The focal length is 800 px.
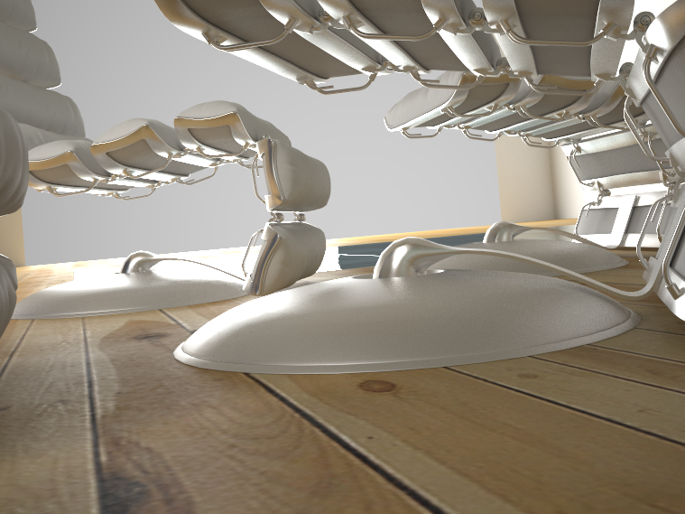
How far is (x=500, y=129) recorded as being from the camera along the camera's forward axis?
1.94m

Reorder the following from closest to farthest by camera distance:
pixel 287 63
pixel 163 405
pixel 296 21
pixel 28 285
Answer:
pixel 163 405 < pixel 296 21 < pixel 287 63 < pixel 28 285

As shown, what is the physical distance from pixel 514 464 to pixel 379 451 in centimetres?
8

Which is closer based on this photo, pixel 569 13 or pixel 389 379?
pixel 389 379

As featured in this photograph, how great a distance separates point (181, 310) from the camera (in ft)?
4.86

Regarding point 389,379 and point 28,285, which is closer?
point 389,379

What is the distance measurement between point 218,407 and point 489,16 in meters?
0.43

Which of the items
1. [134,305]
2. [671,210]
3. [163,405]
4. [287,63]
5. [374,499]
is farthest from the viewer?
[671,210]

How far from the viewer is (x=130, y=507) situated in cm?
41

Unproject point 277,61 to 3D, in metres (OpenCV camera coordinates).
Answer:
(-0.08, -0.25, 1.02)

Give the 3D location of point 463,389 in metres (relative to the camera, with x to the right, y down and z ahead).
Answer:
(0.09, 0.10, 0.61)

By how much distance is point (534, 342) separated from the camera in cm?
74

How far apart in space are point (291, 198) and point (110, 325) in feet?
1.28

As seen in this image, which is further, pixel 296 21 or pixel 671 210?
pixel 671 210

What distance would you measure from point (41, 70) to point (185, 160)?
0.53 m

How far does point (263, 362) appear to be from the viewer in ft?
2.51

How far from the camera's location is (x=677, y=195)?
1.01 m

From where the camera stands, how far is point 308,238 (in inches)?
67.7

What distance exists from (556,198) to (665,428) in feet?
27.0

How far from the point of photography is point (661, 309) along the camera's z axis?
0.95m

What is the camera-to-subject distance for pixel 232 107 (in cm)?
147

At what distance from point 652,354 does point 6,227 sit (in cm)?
679

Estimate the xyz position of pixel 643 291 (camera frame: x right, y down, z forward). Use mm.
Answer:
(340, 39, 900)
